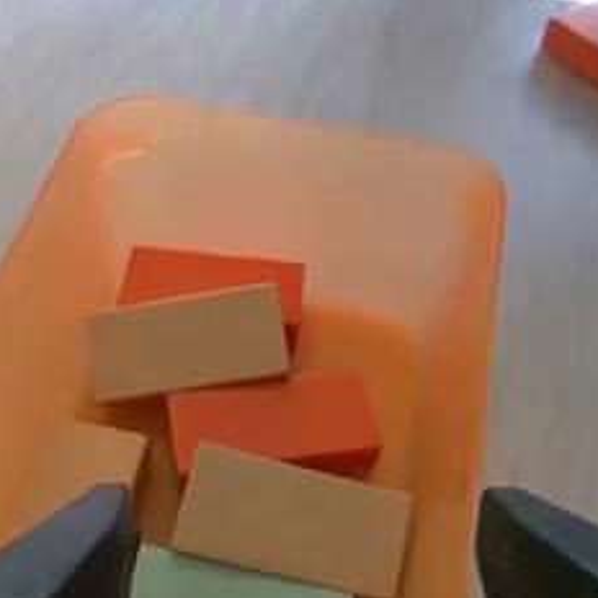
**Which of the natural wood block seen at (310, 527) and the orange tray is the camera farther from?**
the orange tray

**What's the overall length of the natural wood block seen at (310, 527)?**
0.061 meters

**is the natural wood block seen at (310, 527) over 0.01 meters wide**
yes

**How far apart are the natural wood block seen at (310, 527) and the orange tray seen at (179, 173) in real space, point to point?**
0.121 meters

